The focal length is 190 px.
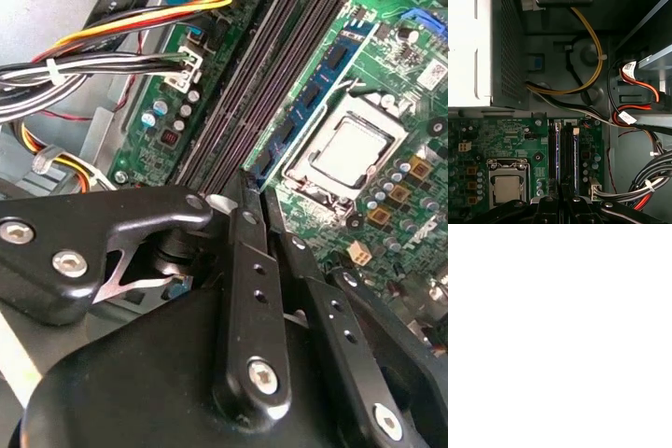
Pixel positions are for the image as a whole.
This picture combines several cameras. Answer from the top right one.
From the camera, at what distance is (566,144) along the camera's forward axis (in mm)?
219

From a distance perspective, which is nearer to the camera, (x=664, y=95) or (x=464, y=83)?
(x=464, y=83)

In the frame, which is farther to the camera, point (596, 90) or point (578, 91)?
point (596, 90)

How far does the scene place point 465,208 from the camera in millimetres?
222

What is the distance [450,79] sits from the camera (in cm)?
8.7

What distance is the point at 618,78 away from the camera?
0.231 m

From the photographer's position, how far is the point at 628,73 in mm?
179

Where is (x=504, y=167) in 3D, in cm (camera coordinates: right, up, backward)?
(-6.9, -6.8, -22.3)

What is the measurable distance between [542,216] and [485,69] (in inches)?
2.95

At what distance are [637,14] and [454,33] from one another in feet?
0.560

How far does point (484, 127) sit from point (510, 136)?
1.38 inches

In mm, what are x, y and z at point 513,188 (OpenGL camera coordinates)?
(-57, -94, -221)

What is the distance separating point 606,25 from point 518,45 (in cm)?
10.8

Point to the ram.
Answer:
[557, 151]

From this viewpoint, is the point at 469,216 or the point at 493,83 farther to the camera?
the point at 469,216

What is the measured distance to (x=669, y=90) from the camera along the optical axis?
0.243 m

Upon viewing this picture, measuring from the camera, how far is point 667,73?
20.2cm

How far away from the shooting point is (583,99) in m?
0.242
